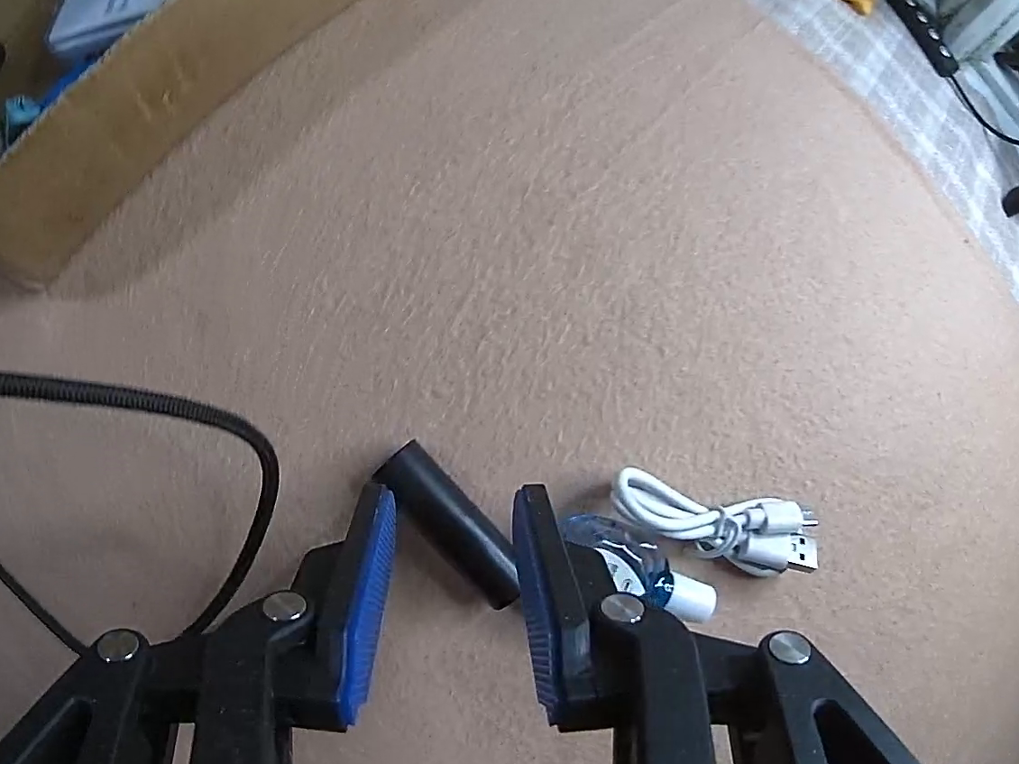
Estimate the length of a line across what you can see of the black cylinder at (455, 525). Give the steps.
True size: about 1.5 cm
Opposite edges: (435, 545), (476, 506)
Size in pixels = sqrt((476 - 435)^2 + (545 - 506)^2) = 57 px
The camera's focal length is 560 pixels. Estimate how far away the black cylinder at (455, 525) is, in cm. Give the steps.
Depth = focal length * true size / size in pixels = 560 * 1.5 / 57 = 14.7 cm
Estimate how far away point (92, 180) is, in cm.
15.0
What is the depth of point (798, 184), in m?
0.18
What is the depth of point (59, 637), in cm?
14.2
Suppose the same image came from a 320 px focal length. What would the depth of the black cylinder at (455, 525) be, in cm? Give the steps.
Depth = focal length * true size / size in pixels = 320 * 1.5 / 57 = 8.4 cm
